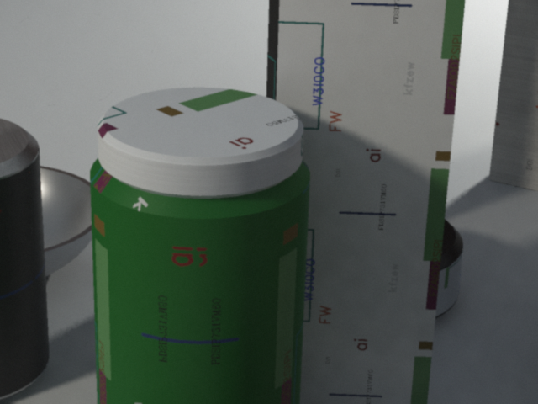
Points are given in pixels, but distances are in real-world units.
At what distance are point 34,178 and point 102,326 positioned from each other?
0.304ft

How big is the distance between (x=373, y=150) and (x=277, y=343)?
0.09 m

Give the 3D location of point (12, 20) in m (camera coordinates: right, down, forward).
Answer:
(-0.213, -0.150, 1.067)

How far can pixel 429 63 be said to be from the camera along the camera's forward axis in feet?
1.59

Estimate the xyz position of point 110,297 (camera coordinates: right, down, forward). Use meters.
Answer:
(-0.057, 0.034, 0.459)

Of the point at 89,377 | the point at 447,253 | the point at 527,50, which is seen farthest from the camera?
the point at 527,50

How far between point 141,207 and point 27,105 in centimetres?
47.5

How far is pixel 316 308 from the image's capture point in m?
0.53

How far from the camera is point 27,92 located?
912 mm

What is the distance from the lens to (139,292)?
447 mm

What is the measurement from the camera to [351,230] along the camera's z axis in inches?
20.28

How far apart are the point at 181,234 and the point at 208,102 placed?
0.209 feet

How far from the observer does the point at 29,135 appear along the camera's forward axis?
547mm

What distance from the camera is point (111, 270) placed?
0.45 meters

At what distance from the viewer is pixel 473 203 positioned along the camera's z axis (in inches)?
29.94

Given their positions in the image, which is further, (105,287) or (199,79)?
(199,79)

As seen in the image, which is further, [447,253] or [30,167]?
[447,253]

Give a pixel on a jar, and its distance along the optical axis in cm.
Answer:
(199, 249), 43.5 cm
